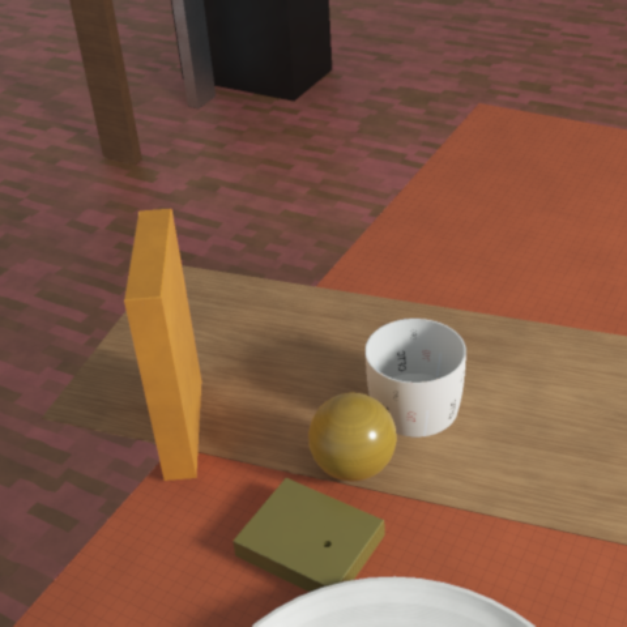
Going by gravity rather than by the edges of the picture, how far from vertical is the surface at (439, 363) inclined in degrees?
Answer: 5
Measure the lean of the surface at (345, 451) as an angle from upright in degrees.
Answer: 26
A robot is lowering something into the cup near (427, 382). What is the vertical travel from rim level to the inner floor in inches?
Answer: 2.5
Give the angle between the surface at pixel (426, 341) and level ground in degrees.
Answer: 88
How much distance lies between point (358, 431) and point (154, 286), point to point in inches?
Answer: 7.9
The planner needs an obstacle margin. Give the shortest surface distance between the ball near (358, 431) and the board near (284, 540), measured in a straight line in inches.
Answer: 0.7
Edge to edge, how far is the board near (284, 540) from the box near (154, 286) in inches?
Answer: 3.1
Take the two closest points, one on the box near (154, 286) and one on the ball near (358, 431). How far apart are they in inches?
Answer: 4.0
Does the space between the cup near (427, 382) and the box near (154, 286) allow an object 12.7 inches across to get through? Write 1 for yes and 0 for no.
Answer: 0
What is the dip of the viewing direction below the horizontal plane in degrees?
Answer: 38
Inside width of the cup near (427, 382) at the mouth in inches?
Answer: 3.4
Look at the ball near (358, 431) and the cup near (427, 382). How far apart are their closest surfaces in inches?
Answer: 0.5
